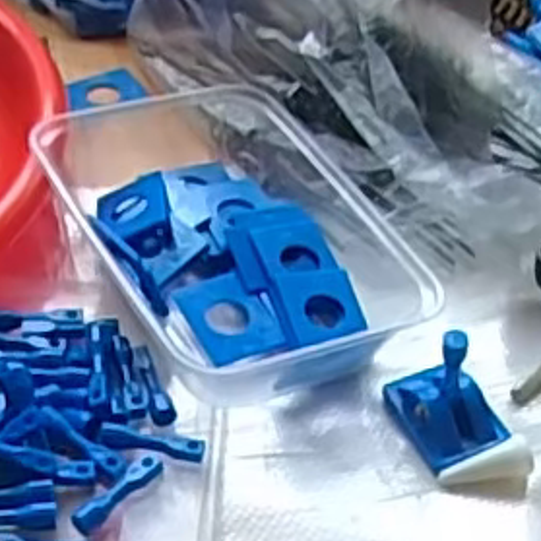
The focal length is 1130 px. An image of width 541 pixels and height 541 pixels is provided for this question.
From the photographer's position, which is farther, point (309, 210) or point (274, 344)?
point (309, 210)

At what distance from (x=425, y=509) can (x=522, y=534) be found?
0.036 metres

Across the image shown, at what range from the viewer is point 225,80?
54.8 centimetres

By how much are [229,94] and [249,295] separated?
0.124 m

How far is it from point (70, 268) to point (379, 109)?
5.87 inches

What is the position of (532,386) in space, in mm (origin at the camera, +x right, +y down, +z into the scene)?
(103, 46, 438)

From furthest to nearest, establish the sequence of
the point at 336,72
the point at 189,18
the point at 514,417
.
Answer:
the point at 189,18 → the point at 336,72 → the point at 514,417

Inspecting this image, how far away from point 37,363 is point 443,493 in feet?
0.523

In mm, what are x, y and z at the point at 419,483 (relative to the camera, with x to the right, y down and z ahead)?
(55, 78, 409)

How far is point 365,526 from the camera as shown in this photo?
1.272 feet

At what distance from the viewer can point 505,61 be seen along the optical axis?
0.562 m

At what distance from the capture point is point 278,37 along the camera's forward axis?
52.2 centimetres

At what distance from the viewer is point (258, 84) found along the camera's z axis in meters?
0.526

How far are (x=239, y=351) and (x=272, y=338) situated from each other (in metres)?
0.014

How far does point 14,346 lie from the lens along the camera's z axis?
0.437 m

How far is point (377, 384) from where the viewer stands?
449 mm

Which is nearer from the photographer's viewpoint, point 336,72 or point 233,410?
point 233,410

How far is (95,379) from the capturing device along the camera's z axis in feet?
1.368

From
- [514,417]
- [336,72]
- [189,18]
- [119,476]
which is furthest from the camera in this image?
[189,18]

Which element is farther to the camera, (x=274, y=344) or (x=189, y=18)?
(x=189, y=18)

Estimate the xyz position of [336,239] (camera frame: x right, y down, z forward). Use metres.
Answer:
(0.029, -0.014, 0.499)

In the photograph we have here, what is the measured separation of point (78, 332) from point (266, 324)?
0.074m

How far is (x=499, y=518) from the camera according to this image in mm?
403
